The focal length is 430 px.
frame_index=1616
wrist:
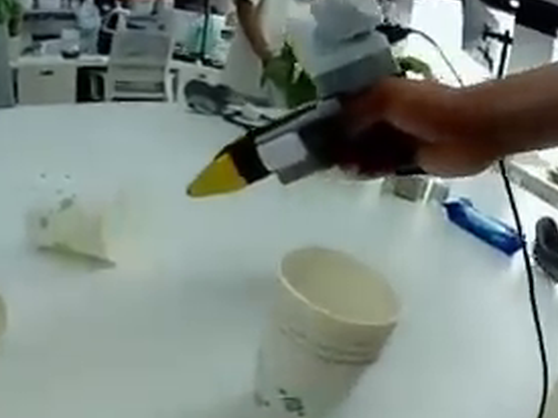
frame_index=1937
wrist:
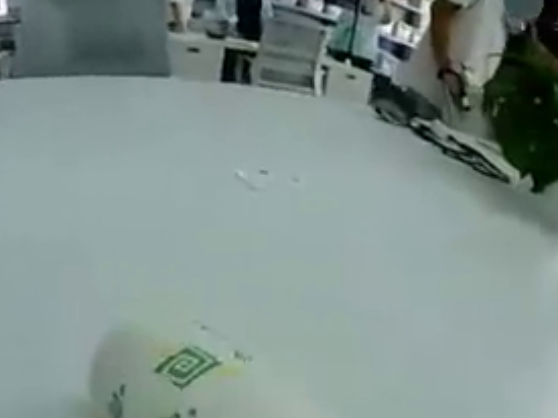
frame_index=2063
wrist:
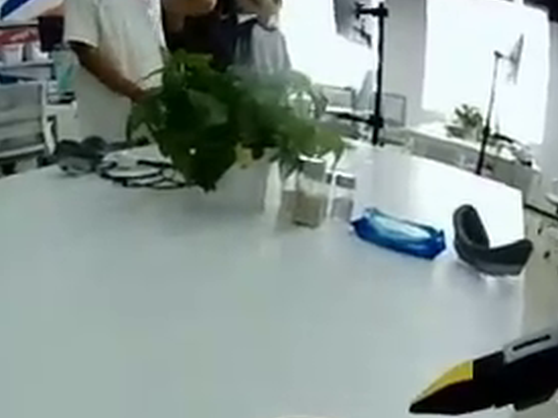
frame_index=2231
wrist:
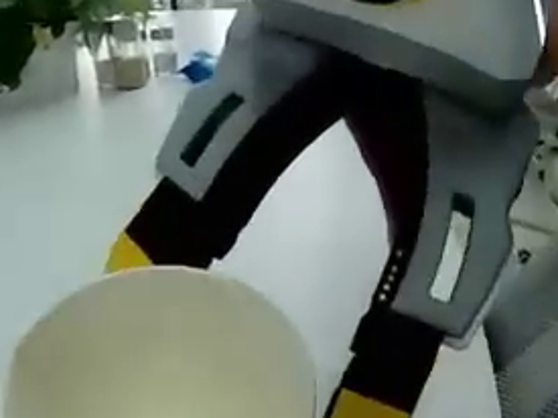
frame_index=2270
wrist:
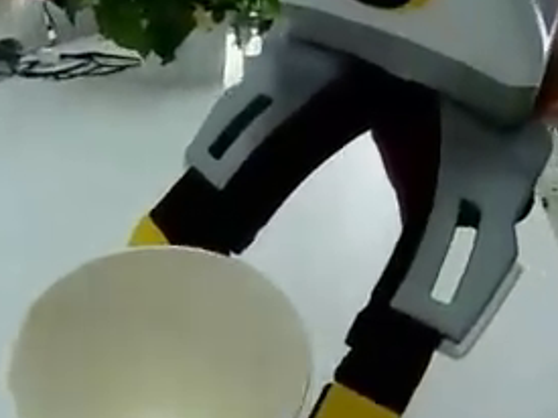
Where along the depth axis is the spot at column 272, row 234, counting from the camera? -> approx. 351 millimeters
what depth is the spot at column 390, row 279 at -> approx. 118 millimeters
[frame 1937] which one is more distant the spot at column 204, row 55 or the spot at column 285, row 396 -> the spot at column 204, row 55
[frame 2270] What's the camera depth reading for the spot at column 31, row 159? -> approx. 427 millimeters
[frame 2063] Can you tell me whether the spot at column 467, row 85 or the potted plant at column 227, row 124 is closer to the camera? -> the potted plant at column 227, row 124
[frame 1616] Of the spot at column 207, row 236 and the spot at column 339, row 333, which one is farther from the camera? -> the spot at column 207, row 236
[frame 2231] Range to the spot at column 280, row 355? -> approx. 108 millimeters
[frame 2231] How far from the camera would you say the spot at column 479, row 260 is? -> approx. 106 millimeters
